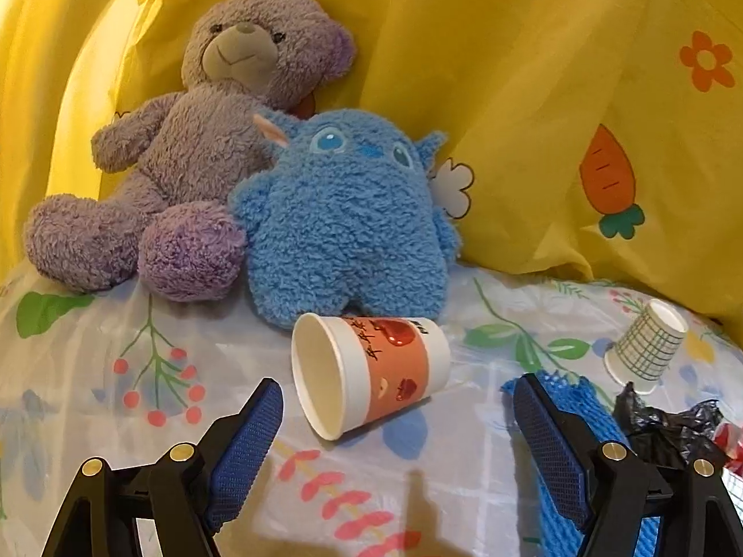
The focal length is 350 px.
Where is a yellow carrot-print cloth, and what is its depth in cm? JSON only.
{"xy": [646, 101], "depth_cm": 29.0}
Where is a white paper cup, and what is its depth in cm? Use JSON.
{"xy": [356, 370], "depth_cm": 16.6}
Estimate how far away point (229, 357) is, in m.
0.22
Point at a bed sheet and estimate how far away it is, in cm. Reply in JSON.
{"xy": [391, 546], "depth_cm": 14.5}
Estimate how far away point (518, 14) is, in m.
0.25
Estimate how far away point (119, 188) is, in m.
0.27
